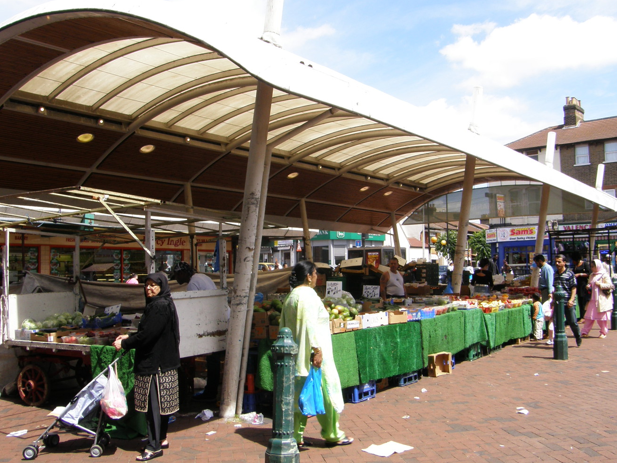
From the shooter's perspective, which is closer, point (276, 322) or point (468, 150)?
point (276, 322)

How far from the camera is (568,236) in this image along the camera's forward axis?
1803cm

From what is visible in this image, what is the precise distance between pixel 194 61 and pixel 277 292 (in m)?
5.24

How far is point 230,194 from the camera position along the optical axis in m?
15.1

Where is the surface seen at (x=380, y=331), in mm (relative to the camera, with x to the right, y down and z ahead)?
(983, 1371, 7555)

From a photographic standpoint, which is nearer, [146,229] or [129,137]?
[146,229]

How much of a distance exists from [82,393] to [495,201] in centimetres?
1465

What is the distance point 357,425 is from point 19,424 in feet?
12.9

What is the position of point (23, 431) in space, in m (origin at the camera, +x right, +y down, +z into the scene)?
(-3.15, 2.22, 6.12)

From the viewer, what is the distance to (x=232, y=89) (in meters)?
9.49

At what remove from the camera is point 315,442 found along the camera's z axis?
18.8 ft

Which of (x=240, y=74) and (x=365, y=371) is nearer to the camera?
(x=365, y=371)

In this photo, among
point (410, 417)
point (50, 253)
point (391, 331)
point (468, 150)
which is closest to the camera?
point (410, 417)

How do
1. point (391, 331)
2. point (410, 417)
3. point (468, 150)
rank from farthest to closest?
point (468, 150), point (391, 331), point (410, 417)

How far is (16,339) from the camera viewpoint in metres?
7.24

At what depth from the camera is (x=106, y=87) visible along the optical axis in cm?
909

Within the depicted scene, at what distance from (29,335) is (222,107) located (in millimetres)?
5312

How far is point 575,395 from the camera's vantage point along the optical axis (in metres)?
7.39

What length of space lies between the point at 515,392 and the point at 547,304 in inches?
225

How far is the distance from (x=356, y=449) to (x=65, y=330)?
4184 millimetres

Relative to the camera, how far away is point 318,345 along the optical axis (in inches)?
208

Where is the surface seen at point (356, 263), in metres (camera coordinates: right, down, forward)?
(1.68, 1.12, 19.40)

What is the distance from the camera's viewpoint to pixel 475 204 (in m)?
17.3
